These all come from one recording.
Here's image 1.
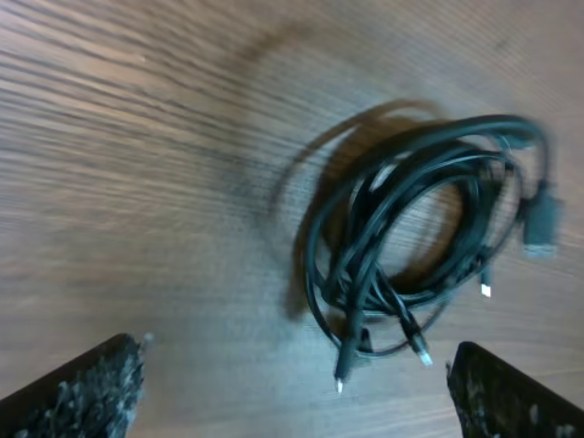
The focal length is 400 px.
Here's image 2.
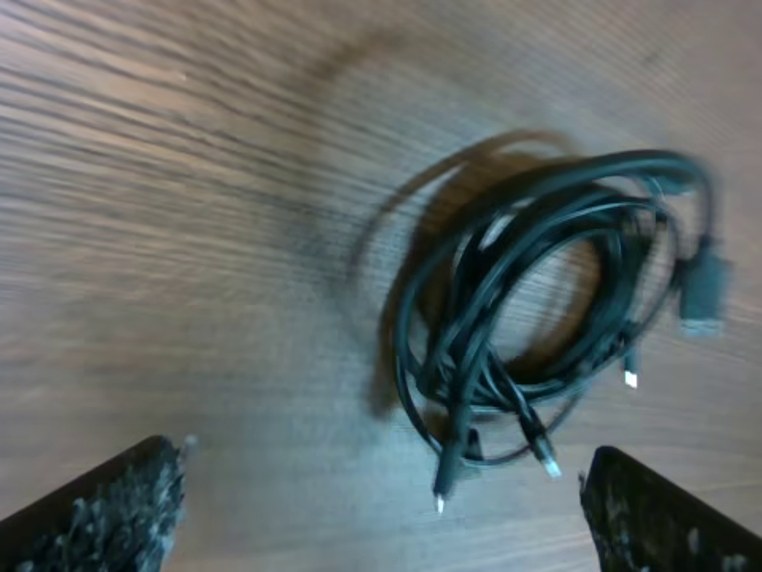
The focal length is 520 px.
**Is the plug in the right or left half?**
Right

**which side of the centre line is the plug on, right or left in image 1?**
Right

